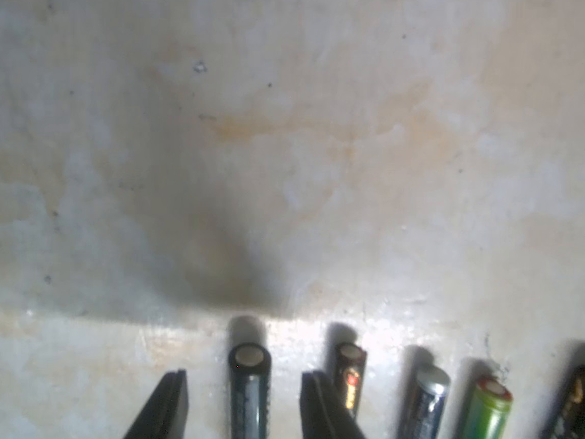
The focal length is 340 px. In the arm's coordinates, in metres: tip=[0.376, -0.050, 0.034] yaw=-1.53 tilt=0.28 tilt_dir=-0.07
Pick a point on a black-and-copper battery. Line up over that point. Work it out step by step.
Black-and-copper battery: pixel (248, 416)
Going straight down, the gripper lands at: (251, 369)
Error right in the picture ≈ -0.002 m
Error up in the picture ≈ -0.015 m
Picture right, in the arm's axes = (cos(yaw), sin(yaw)) = (cos(-1.53), sin(-1.53)) = (0.041, -0.999)
Picture up, in the arm's axes = (-sin(yaw), cos(yaw)) = (0.999, 0.041)
Move = error right × picture right + error up × picture up = -0.002 × (0.041, -0.999) + (-0.015) × (0.999, 0.041) = (-0.015, 0.001) m
Goal = tip + move = (0.376, -0.050) + (-0.015, 0.001) = (0.361, -0.049) m
Length of the move = √((-0.015)² + 0.001²) = 0.015 m
Lined up before moving (within 0.02 m)? 0.015 < 0.02, so yes
